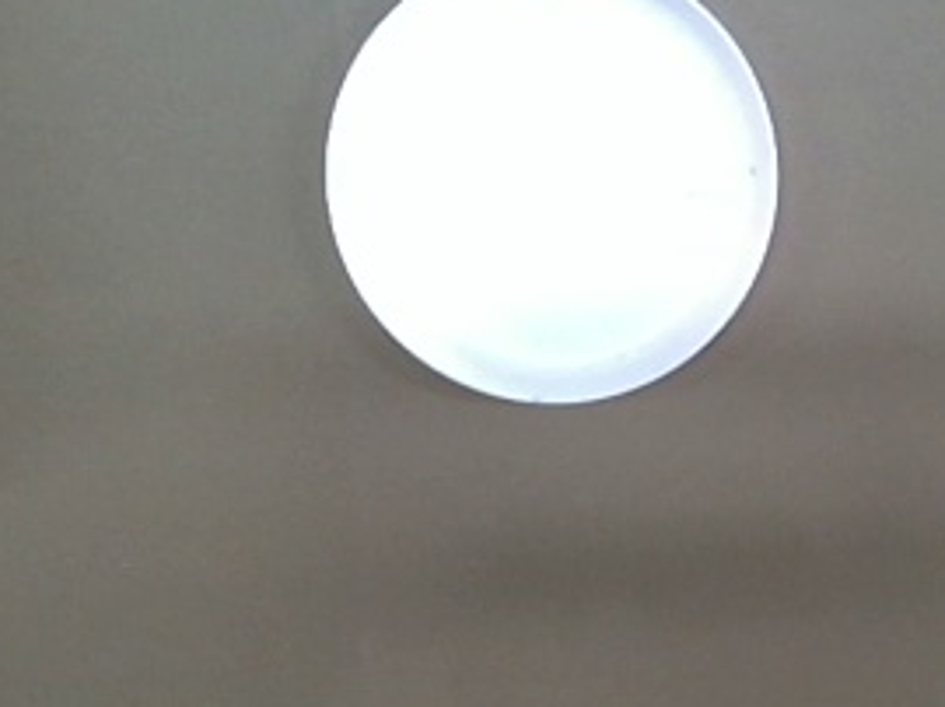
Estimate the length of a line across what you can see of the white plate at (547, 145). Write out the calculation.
True span ~ 18.6 cm
Edge pixels: (327, 175), (775, 175)
Apparent span = 775 - 327 = 448 px
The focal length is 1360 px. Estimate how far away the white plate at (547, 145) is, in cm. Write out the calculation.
Distance from the camera = focal length * true span / apparent span = 1360 * 18.6 / 448 = 56.5 cm
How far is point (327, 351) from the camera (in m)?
0.599
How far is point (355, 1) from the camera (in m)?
0.554
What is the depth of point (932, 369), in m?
0.597
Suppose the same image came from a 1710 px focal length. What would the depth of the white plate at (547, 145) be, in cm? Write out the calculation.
Distance from the camera = focal length * true span / apparent span = 1710 * 18.6 / 448 = 71.0 cm
